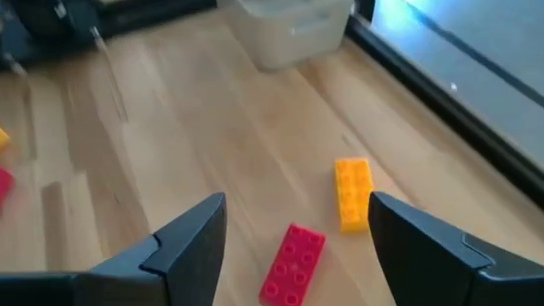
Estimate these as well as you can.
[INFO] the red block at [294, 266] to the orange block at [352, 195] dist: 7.9 cm.
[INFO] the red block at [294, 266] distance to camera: 24.8 cm.
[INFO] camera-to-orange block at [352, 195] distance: 28.0 cm.
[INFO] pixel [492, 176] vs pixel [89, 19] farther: Pixel [89, 19].
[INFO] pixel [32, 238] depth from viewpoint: 28.6 cm.
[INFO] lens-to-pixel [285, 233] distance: 28.2 cm.
